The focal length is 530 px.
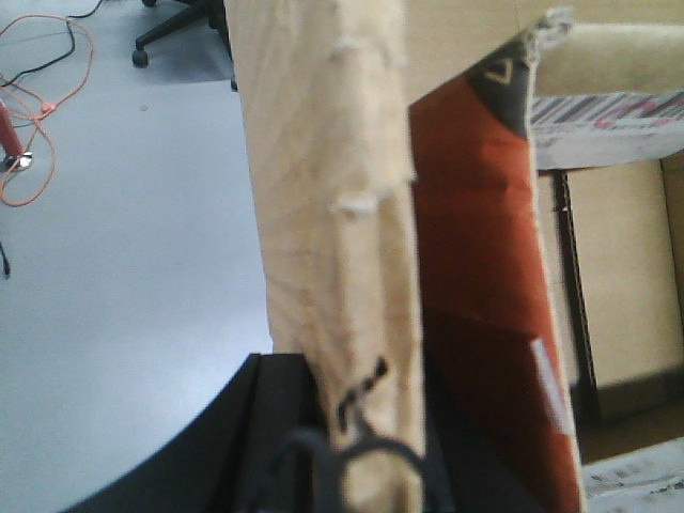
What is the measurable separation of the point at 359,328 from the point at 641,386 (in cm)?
27.6

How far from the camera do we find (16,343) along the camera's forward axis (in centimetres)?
105.5

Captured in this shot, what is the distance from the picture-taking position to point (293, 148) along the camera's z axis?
11.6cm

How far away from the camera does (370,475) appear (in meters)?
0.07

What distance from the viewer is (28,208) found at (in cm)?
114.1

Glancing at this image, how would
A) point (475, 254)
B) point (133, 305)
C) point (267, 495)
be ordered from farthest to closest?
point (133, 305), point (475, 254), point (267, 495)

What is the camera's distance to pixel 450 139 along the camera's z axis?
150 mm

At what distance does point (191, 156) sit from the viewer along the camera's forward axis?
1.14 meters

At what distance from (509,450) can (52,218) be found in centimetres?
110.1

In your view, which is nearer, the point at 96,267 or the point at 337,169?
the point at 337,169

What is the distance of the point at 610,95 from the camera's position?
0.18 meters

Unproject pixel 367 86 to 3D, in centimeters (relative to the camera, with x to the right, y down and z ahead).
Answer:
(0.5, -2.0, 7.1)

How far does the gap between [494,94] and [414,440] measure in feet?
0.31

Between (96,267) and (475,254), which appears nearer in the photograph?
(475,254)

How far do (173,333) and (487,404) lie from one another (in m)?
1.00

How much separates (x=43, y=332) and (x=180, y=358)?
0.874ft

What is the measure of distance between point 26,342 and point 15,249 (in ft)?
0.63

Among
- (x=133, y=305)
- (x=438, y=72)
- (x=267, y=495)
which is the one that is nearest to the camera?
(x=267, y=495)

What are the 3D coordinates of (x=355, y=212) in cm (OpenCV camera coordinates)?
(0.4, -0.3, 7.5)

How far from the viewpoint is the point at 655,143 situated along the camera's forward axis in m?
0.25

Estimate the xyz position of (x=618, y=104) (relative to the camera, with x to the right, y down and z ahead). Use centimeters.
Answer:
(10.1, -4.5, 18.6)

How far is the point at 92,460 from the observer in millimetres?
1009

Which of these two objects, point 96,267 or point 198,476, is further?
point 96,267
